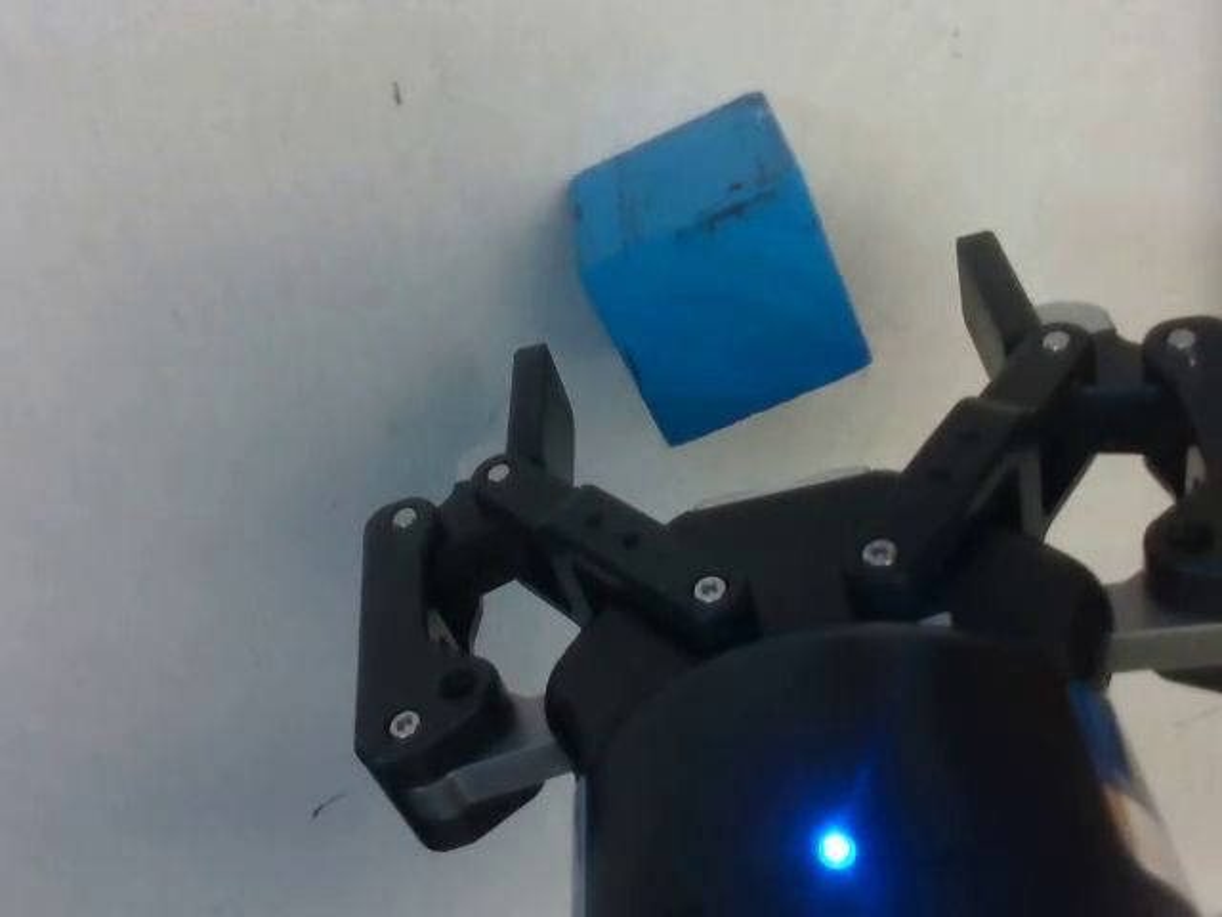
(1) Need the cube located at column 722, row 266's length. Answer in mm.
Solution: Around 68 mm.
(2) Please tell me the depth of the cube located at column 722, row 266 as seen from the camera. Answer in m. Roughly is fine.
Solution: Around 0.23 m.
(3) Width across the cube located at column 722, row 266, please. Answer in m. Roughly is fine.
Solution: Around 0.05 m.
